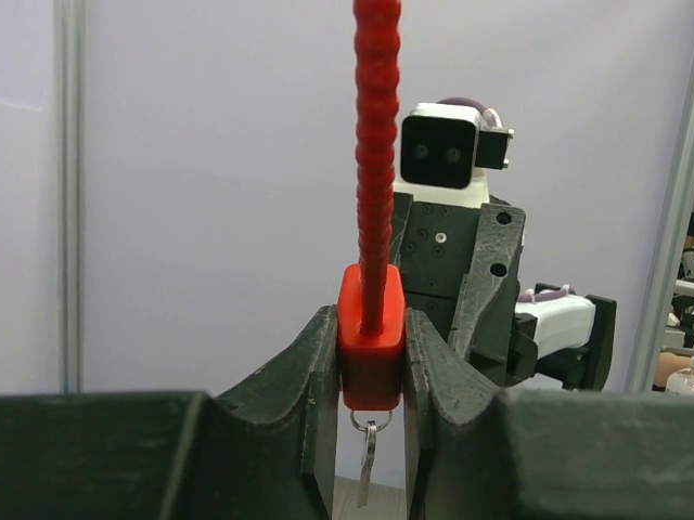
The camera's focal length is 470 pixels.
When you look at this picture and think about how far things are from the camera, which would you say is nearer, the surface at column 117, row 301 or the surface at column 338, row 351?
A. the surface at column 338, row 351 B. the surface at column 117, row 301
-> A. the surface at column 338, row 351
In terms of distance from the camera, does the surface at column 591, row 52 exceed the surface at column 77, row 138?
A. No B. Yes
-> A. No
Quick one: depth of the surface at column 440, row 289?
A. 9.4 inches B. 4.9 inches
-> A. 9.4 inches
Estimate depth: the surface at column 645, row 326.
A. 6.5 inches B. 10.6 inches C. 27.9 inches D. 17.2 inches
-> C. 27.9 inches
